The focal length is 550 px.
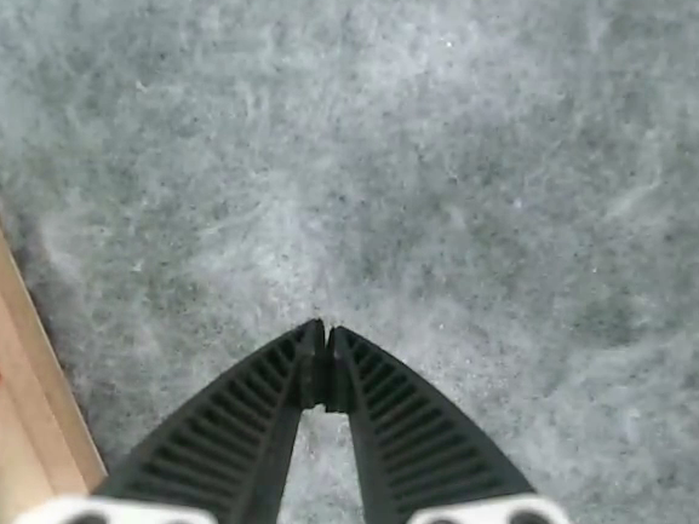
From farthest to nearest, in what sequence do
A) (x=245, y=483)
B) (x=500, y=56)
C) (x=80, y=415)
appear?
(x=80, y=415)
(x=500, y=56)
(x=245, y=483)

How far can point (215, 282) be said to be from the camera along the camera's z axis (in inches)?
5.60

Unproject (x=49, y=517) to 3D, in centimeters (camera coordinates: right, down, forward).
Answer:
(-3.9, 3.3, 7.2)

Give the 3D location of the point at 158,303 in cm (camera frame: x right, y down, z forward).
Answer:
(-5.0, 1.1, 14.4)

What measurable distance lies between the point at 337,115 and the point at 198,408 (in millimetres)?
74

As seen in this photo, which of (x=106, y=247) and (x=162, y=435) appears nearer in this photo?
(x=162, y=435)

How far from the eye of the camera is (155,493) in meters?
0.08

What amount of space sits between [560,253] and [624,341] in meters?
0.03

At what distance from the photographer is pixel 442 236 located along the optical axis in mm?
135

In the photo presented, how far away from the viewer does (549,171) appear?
0.13m

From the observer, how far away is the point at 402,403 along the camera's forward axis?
100mm

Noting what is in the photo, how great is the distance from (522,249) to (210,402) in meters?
0.08

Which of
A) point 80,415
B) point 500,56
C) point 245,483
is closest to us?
point 245,483

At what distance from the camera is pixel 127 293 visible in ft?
0.47

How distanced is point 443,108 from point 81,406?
0.12 m

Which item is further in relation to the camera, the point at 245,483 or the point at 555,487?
the point at 555,487

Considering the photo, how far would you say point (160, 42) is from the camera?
0.13 metres

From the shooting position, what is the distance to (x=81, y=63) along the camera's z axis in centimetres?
13.5

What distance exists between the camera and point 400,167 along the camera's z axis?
133 millimetres

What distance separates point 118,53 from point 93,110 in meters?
0.01

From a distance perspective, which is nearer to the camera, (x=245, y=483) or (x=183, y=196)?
(x=245, y=483)

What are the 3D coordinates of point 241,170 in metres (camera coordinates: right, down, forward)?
(-0.027, -0.023, 0.136)
